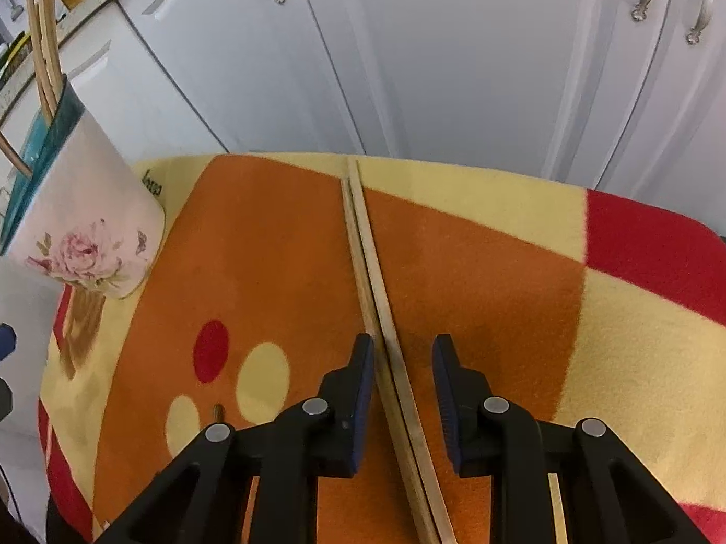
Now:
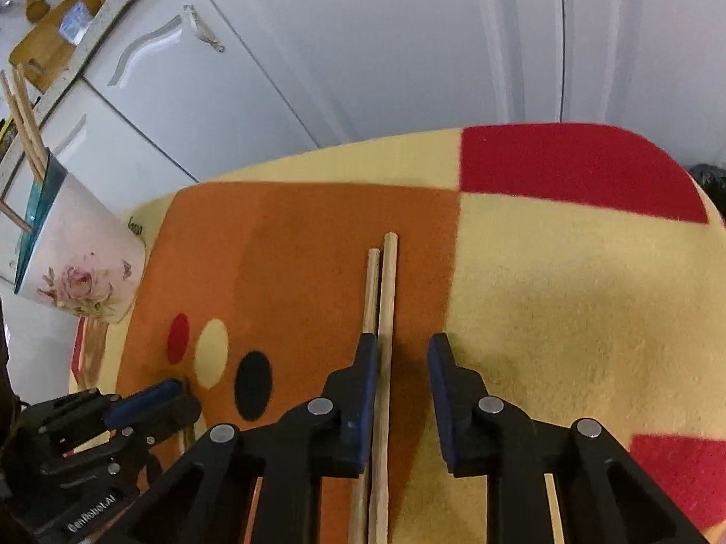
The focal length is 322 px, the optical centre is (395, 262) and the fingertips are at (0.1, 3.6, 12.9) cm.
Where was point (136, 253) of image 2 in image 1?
[153, 223]
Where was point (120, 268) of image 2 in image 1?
[134, 241]
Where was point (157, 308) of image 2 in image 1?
[178, 299]
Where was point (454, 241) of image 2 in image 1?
[574, 318]
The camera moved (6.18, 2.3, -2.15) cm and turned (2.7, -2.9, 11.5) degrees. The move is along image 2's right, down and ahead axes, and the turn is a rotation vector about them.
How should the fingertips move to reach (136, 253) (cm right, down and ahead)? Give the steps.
Match in image 1: (153, 223)
Lens distortion: too large to triangulate
Depth ≈ 22.0 cm
Right of the camera ≈ -23.3 cm
Down from the camera ≈ -0.8 cm
Offset = (right, down, depth) - fingertips = (-23.3, -0.8, 22.0) - (0.1, 3.6, 12.9) = (-23.4, -4.4, 9.1) cm
Between the fingers? no
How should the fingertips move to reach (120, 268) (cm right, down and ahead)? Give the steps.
Match in image 1: (134, 241)
Lens distortion: too large to triangulate
Depth ≈ 19.9 cm
Right of the camera ≈ -23.4 cm
Down from the camera ≈ 0.5 cm
Offset = (right, down, depth) - fingertips = (-23.4, 0.5, 19.9) - (0.1, 3.6, 12.9) = (-23.5, -3.1, 7.0) cm
Between the fingers? no
